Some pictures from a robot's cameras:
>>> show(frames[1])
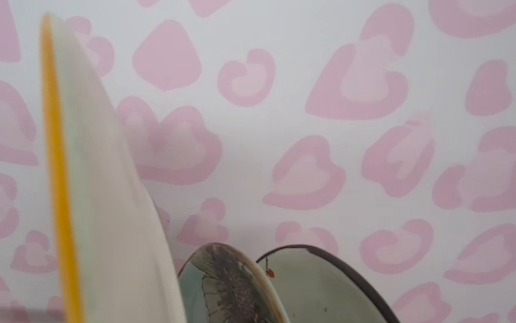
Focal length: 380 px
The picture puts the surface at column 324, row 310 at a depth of 19.3 cm.
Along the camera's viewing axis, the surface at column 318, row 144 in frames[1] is 31.6 cm out.
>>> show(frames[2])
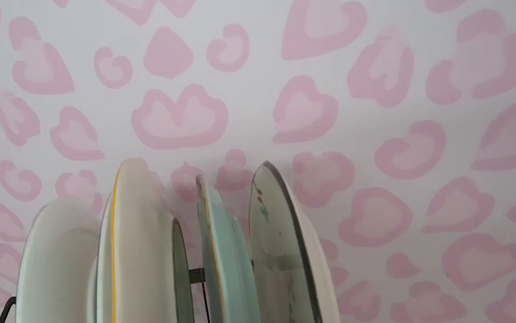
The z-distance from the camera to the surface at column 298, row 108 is 39.1 cm.
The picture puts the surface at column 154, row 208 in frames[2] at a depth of 21.9 cm.
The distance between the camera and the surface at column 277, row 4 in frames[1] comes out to 27.4 cm.
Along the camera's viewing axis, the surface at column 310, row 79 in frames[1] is 29.7 cm out.
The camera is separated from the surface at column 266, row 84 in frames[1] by 29.3 cm.
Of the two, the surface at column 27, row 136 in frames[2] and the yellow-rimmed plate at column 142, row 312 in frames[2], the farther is the surface at column 27, row 136 in frames[2].
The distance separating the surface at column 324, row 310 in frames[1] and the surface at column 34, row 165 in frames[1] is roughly 24.1 cm.
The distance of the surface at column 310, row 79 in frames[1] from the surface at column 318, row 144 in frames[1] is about 4.7 cm.
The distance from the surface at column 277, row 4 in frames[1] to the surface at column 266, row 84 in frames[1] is 4.8 cm.
